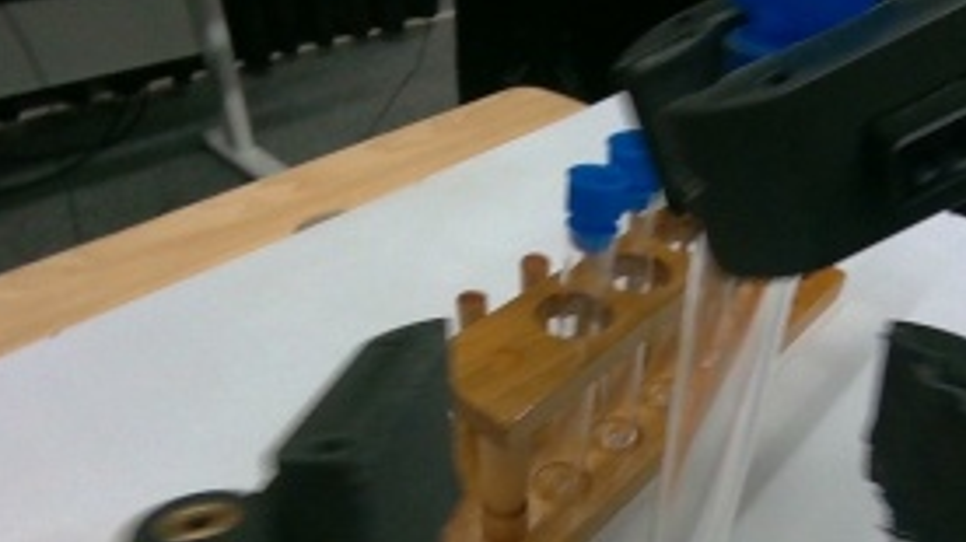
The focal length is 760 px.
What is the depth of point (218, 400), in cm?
29.9
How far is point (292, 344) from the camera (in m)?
0.328
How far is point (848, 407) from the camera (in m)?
0.321
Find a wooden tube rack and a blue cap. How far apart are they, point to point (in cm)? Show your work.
Wooden tube rack: pixel (537, 379), depth ≈ 19.5 cm
Blue cap: pixel (596, 201), depth ≈ 19.5 cm
Gap across the image ≈ 4.8 cm
Depth gap = 19.5 − 19.5 = 0.0 cm
Distance = √(gap across the image² + depth gap²) = √(4.8² + 0.0²) = 4.8 cm
